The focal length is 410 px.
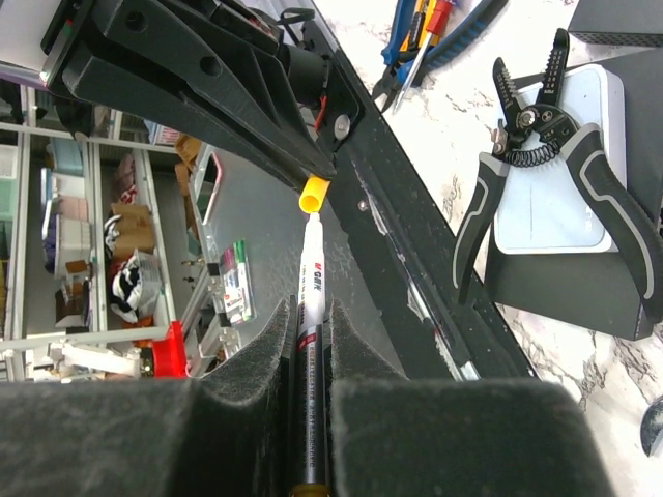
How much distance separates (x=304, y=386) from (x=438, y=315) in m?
0.282

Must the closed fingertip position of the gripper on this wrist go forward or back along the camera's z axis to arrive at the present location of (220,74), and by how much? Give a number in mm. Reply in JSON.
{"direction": "forward", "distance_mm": 30}

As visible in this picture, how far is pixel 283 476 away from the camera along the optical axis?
3.26 inches

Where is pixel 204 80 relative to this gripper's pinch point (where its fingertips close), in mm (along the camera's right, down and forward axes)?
(-52, -95, 29)

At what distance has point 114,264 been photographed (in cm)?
209.8

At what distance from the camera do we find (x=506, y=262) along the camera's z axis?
281 millimetres

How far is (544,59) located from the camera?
0.935 ft

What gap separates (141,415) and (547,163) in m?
0.253

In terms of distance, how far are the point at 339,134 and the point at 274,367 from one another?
0.432 meters

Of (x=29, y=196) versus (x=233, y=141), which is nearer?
(x=233, y=141)

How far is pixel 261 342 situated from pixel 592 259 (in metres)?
0.217

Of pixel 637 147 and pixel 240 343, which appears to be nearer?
pixel 637 147

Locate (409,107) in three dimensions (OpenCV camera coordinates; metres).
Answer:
(0.073, -0.141, 0.395)

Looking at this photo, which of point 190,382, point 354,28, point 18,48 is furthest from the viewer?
point 354,28

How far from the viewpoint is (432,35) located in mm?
348

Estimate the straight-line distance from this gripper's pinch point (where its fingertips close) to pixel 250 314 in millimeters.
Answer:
575

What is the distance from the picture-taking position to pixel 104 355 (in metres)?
1.033

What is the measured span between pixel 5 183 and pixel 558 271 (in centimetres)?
267.2

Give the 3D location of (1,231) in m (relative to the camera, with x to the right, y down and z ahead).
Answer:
(-1.662, -0.101, 2.001)

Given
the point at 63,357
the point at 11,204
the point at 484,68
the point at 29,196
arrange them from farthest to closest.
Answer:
the point at 29,196
the point at 11,204
the point at 63,357
the point at 484,68

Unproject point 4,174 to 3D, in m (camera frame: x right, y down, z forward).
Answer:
(-1.762, -0.412, 2.141)

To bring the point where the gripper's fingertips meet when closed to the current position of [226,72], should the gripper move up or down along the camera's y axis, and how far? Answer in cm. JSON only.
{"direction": "up", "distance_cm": 9.9}

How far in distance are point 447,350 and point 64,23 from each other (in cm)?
33.5

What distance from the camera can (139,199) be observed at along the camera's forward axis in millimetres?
2499

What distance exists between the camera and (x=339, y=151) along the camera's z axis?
1.610ft

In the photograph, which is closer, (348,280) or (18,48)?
(18,48)

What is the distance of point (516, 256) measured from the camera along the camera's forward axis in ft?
0.897
